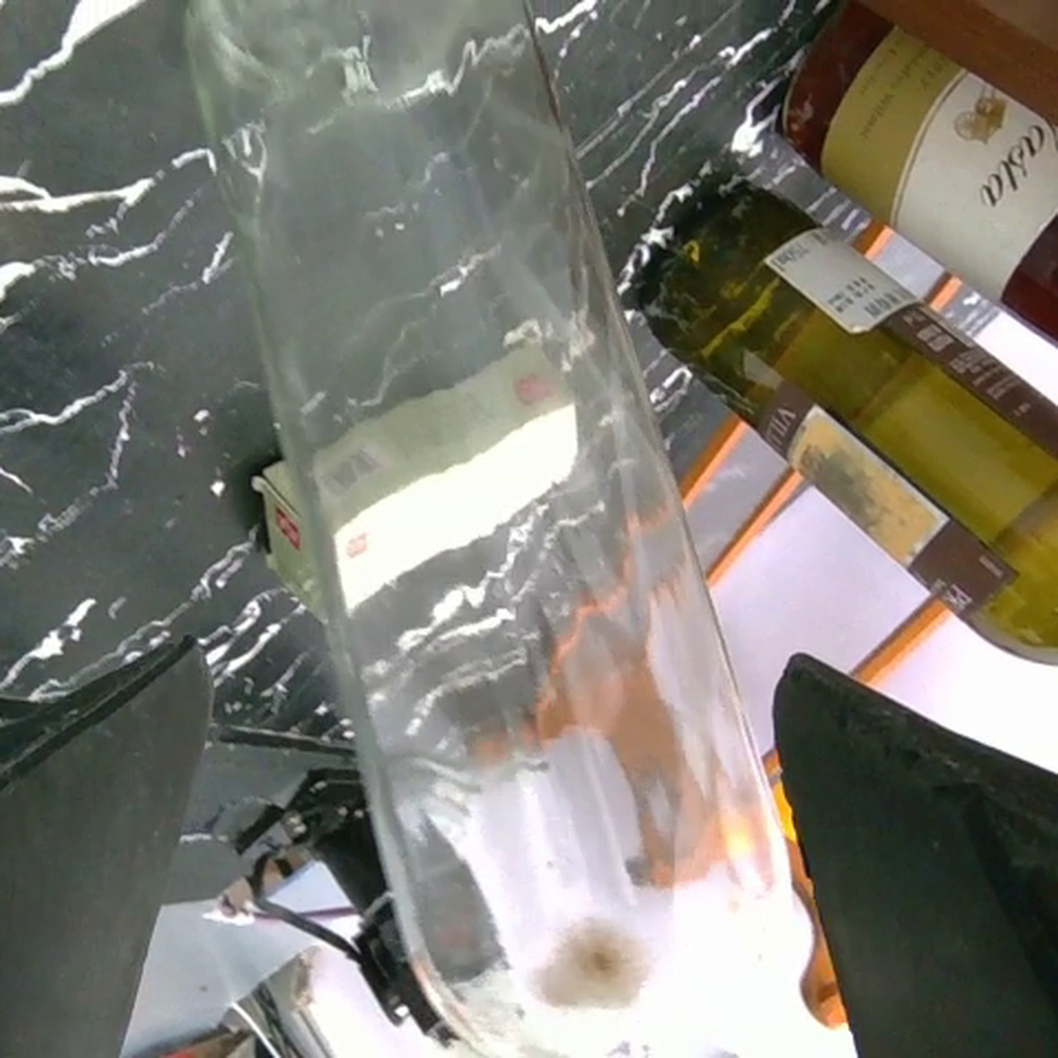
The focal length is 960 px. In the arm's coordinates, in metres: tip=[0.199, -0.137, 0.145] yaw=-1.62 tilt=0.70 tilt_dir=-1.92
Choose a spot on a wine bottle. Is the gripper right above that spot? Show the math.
Wine bottle: pixel (1026, 523)
Where the gripper would land: (93, 194)
Offset right in the picture ≈ 0.191 m
Offset up in the picture ≈ -0.122 m
Picture right, in the arm's axes = (cos(yaw), sin(yaw)) = (cos(-1.62), sin(-1.62)) = (-0.049, -0.999)
Picture up, in the arm's axes = (-sin(yaw), cos(yaw)) = (0.999, -0.049)
Move = offset right · picture right + offset up · picture up = 0.191 · (-0.049, -0.999) + (-0.122) · (0.999, -0.049) = (-0.131, -0.185) m
Target = tip + move = (0.199, -0.137) + (-0.131, -0.185) = (0.068, -0.322) m
Length of the move = √((-0.131)² + (-0.185)²) = 0.227 m
Lined up (within 0.02 m)? 0.227 ≥ 0.02, so no
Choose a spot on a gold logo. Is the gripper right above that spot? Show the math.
Gold logo: pixel (979, 122)
Where the gripper would land: (93, 194)
Offset right in the picture ≈ 0.244 m
Offset up in the picture ≈ -0.056 m (measured parallel to the ground, though from here the point appears above the landing spot)
Picture right, in the arm's axes = (cos(yaw), sin(yaw)) = (cos(-1.62), sin(-1.62)) = (-0.049, -0.999)
Picture up, in the arm's axes = (-sin(yaw), cos(yaw)) = (0.999, -0.049)
Move = offset right · picture right + offset up · picture up = 0.244 · (-0.049, -0.999) + (-0.056) · (0.999, -0.049) = (-0.068, -0.241) m
Target = tip + move = (0.199, -0.137) + (-0.068, -0.241) = (0.131, -0.378) m
Length of the move = √((-0.068)² + (-0.241)²) = 0.250 m
Lined up (within 0.02 m)? 0.250 ≥ 0.02, so no
